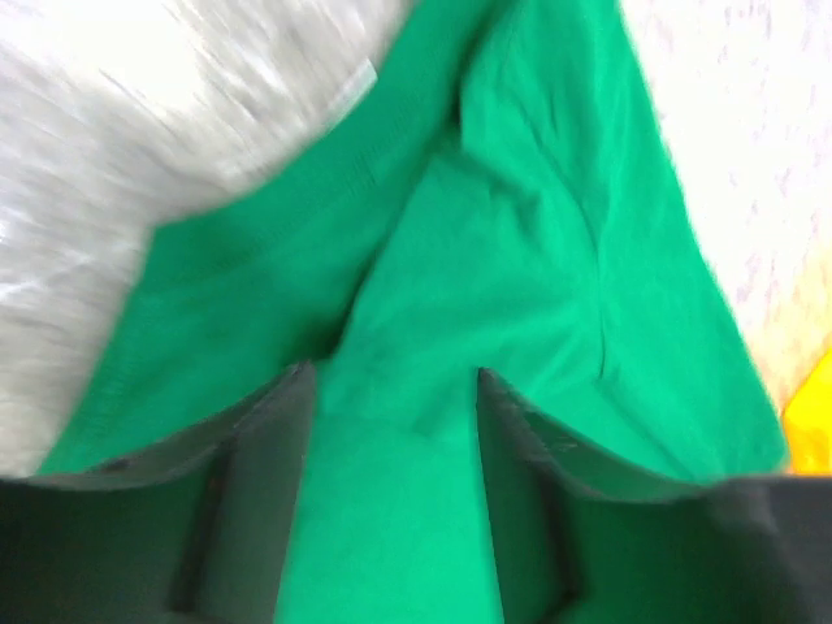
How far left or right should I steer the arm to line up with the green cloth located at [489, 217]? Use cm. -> Seen from the wrist camera, the green cloth located at [489, 217] is offset from the fingertips by 3.9cm right.
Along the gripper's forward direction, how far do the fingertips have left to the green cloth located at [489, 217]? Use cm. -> For the fingertips to be even with the green cloth located at [489, 217], the arm must advance 10.3cm.
